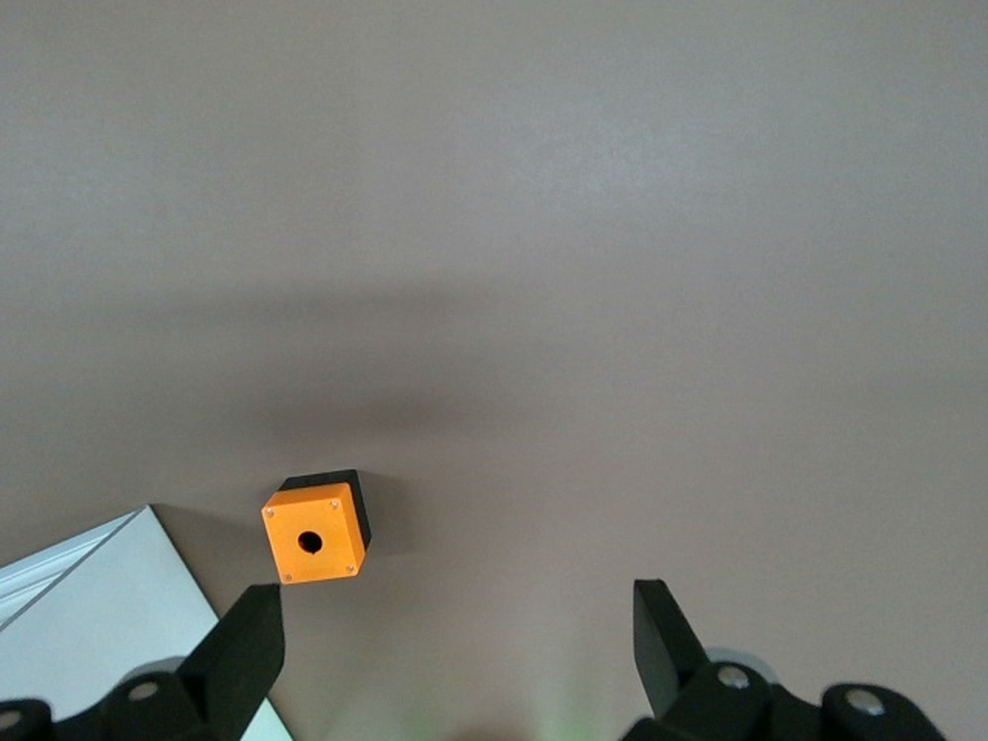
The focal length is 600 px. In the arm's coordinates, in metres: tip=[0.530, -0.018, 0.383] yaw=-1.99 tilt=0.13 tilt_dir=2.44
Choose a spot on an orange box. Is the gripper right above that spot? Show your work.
Orange box: pixel (317, 525)
Going straight down, the gripper lands at: (496, 336)
Offset right in the picture: about -0.157 m
Offset up in the picture: about -0.154 m
Picture right, in the arm's axes = (cos(yaw), sin(yaw)) = (cos(-1.99), sin(-1.99)) = (-0.407, -0.913)
Picture up, in the arm's axes = (-sin(yaw), cos(yaw)) = (0.913, -0.407)
Move = offset right * picture right + offset up * picture up = -0.157 * (-0.407, -0.913) + (-0.154) * (0.913, -0.407) = (-0.077, 0.206) m
Goal = tip + move = (0.530, -0.018) + (-0.077, 0.206) = (0.453, 0.188) m
Distance to move = sqrt((-0.077)^2 + 0.206^2) = 0.220 m
Lined up (within 0.02 m)? 0.220 >= 0.02, so no
